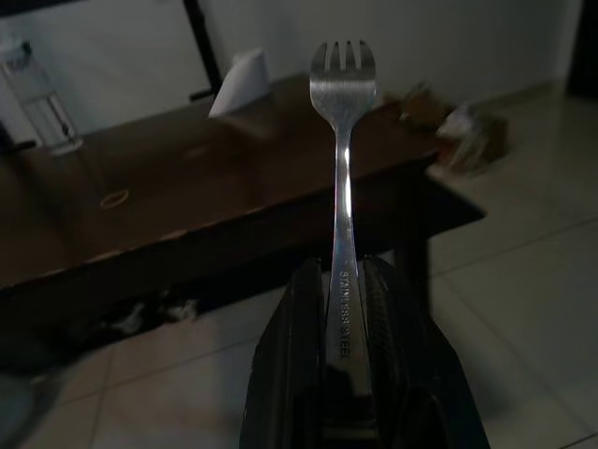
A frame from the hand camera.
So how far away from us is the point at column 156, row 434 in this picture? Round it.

0.95 m.

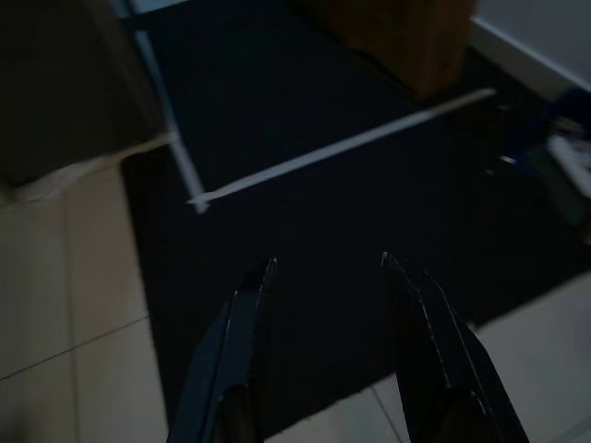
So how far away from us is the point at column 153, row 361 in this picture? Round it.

0.78 m.

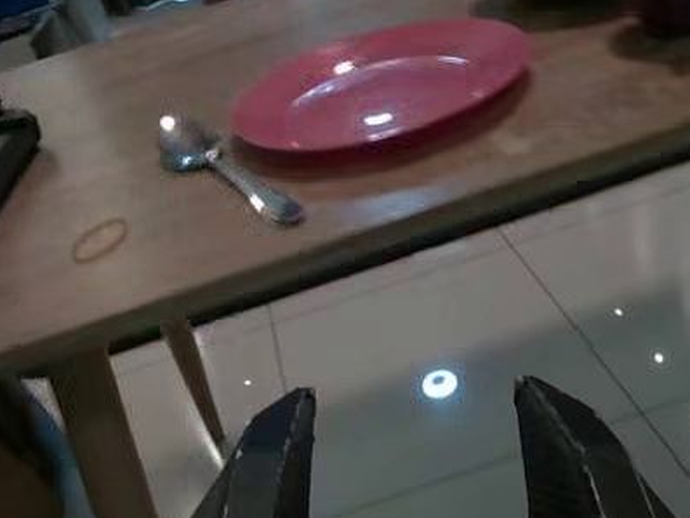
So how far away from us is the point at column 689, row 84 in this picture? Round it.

0.38 m.

